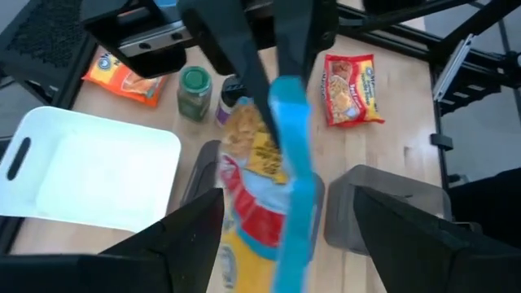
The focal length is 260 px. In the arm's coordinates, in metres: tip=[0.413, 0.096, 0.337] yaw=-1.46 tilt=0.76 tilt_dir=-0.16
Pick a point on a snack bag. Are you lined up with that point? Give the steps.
Snack bag: at (273, 166)
Where the gripper would land if lowered vertically: (286, 195)
Error right in the picture: about -0.003 m
Error up in the picture: about 0.014 m
Picture right, in the arm's axes = (cos(yaw), sin(yaw)) = (cos(-1.46), sin(-1.46)) = (0.111, -0.994)
Picture up, in the arm's axes = (-sin(yaw), cos(yaw)) = (0.994, 0.111)
Move = error right * picture right + error up * picture up = -0.003 * (0.111, -0.994) + 0.014 * (0.994, 0.111) = (0.014, 0.005) m
Target = tip + move = (0.413, 0.096) + (0.014, 0.005) = (0.427, 0.101) m
Distance to move = sqrt(0.014^2 + 0.005^2) = 0.015 m
Lined up (within 0.02 m)? 0.015 < 0.02, so yes
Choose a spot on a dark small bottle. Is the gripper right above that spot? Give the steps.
Dark small bottle: at (232, 92)
Where the gripper would land if lowered vertically: (286, 195)
Error right in the picture: about 0.000 m
Error up in the picture: about 0.190 m
Picture right, in the arm's axes = (cos(yaw), sin(yaw)) = (cos(-1.46), sin(-1.46)) = (0.111, -0.994)
Picture up, in the arm's axes = (-sin(yaw), cos(yaw)) = (0.994, 0.111)
Move = error right * picture right + error up * picture up = 0.000 * (0.111, -0.994) + 0.190 * (0.994, 0.111) = (0.189, 0.021) m
Target = tip + move = (0.413, 0.096) + (0.189, 0.021) = (0.602, 0.117) m
Distance to move = sqrt(0.189^2 + 0.021^2) = 0.190 m
Lined up (within 0.02 m)? 0.190 >= 0.02, so no
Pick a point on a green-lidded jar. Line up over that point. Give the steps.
Green-lidded jar: at (194, 92)
Where the gripper would land if lowered vertically: (286, 195)
Error right in the picture: about -0.053 m
Error up in the picture: about 0.185 m
Picture right, in the arm's axes = (cos(yaw), sin(yaw)) = (cos(-1.46), sin(-1.46)) = (0.111, -0.994)
Picture up, in the arm's axes = (-sin(yaw), cos(yaw)) = (0.994, 0.111)
Move = error right * picture right + error up * picture up = -0.053 * (0.111, -0.994) + 0.185 * (0.994, 0.111) = (0.178, 0.073) m
Target = tip + move = (0.413, 0.096) + (0.178, 0.073) = (0.591, 0.169) m
Distance to move = sqrt(0.178^2 + 0.073^2) = 0.192 m
Lined up before moving (within 0.02 m)? 0.192 >= 0.02, so no
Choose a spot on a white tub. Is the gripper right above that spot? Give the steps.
White tub: at (85, 170)
Where the gripper would land if lowered vertically: (286, 195)
Error right in the picture: about -0.200 m
Error up in the picture: about 0.090 m
Picture right, in the arm's axes = (cos(yaw), sin(yaw)) = (cos(-1.46), sin(-1.46)) = (0.111, -0.994)
Picture up, in the arm's axes = (-sin(yaw), cos(yaw)) = (0.994, 0.111)
Move = error right * picture right + error up * picture up = -0.200 * (0.111, -0.994) + 0.090 * (0.994, 0.111) = (0.067, 0.209) m
Target = tip + move = (0.413, 0.096) + (0.067, 0.209) = (0.480, 0.305) m
Distance to move = sqrt(0.067^2 + 0.209^2) = 0.219 m
Lined up (within 0.02 m)? 0.219 >= 0.02, so no
